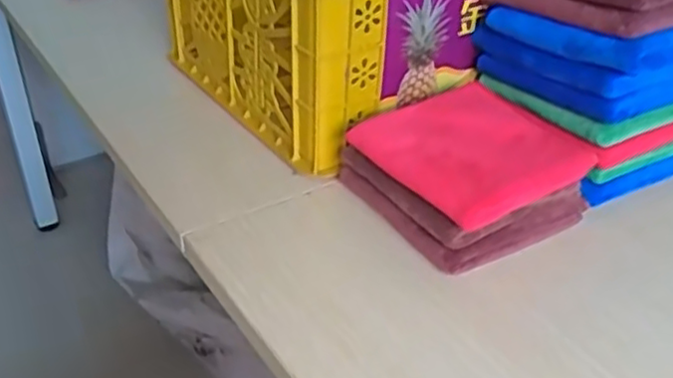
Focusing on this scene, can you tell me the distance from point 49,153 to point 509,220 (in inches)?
91.34

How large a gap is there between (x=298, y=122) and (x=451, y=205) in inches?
9.08

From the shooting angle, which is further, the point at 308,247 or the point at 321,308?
the point at 308,247

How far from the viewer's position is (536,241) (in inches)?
26.09

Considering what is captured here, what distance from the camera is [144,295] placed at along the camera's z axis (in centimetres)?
154.5

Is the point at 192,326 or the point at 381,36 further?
the point at 192,326

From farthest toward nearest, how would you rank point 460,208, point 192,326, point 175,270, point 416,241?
point 175,270
point 192,326
point 416,241
point 460,208

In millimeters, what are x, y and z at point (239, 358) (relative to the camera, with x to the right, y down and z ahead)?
(-203, 355, 1463)

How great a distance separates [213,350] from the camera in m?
1.482

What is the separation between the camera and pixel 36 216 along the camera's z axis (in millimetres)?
2245

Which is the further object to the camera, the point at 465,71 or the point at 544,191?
the point at 465,71

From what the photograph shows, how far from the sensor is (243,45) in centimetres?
83.3

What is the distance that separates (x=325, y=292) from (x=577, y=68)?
1.070ft

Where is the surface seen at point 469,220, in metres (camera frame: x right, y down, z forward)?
(0.111, 0.026, 0.585)

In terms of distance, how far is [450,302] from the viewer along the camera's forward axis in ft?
1.983

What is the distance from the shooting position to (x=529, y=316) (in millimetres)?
590

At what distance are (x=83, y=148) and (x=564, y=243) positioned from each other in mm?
2216

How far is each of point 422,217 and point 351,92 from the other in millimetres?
170

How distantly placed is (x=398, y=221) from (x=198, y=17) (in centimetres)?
44.2

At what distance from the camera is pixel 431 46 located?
75.8cm

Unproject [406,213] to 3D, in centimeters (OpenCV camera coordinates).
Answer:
(6.5, 2.3, 64.9)

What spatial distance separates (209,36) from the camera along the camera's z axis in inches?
36.31

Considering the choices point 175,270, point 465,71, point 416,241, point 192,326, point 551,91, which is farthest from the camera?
point 175,270
